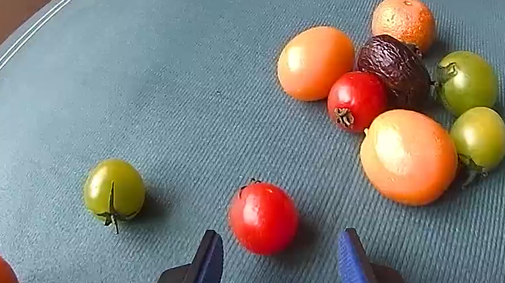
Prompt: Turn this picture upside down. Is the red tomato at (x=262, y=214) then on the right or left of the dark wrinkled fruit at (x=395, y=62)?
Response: right

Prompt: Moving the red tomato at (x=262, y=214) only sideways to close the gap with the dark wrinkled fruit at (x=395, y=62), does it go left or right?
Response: right

